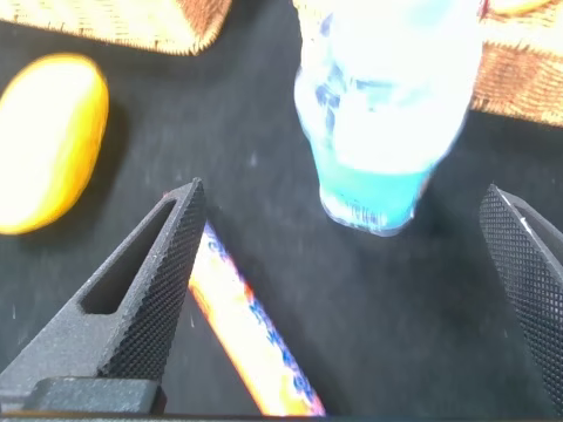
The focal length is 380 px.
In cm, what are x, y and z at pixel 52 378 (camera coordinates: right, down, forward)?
(-4.0, 2.9, 7.0)

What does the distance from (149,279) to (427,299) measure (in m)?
0.169

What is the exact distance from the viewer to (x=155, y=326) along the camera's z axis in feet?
0.301

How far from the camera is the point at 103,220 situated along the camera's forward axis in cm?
27.0

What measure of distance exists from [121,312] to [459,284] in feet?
0.611

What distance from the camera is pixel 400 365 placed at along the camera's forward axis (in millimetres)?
204

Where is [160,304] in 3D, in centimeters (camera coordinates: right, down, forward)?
(-2.9, 2.3, 9.4)

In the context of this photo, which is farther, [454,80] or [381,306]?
[381,306]

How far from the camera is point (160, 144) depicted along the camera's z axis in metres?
0.278

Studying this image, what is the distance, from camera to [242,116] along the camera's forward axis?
0.890 feet

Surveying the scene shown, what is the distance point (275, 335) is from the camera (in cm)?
20.8

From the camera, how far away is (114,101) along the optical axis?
297 mm

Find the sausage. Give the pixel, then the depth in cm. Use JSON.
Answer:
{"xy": [249, 340], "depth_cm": 20.4}

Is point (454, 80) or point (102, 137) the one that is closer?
point (454, 80)

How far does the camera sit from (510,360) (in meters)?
0.192

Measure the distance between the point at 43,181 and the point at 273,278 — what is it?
0.499 ft

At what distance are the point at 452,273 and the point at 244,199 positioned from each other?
0.446 feet

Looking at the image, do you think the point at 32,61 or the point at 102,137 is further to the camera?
the point at 32,61

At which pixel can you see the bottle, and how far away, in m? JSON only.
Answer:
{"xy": [387, 106], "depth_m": 0.112}
